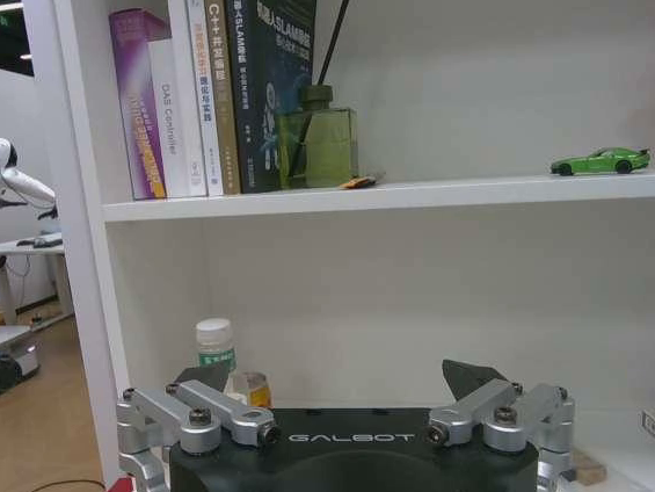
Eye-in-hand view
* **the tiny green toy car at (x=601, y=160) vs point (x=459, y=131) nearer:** The tiny green toy car at (x=601, y=160).
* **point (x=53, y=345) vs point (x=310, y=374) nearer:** Point (x=310, y=374).
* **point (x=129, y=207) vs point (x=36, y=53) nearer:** Point (x=129, y=207).
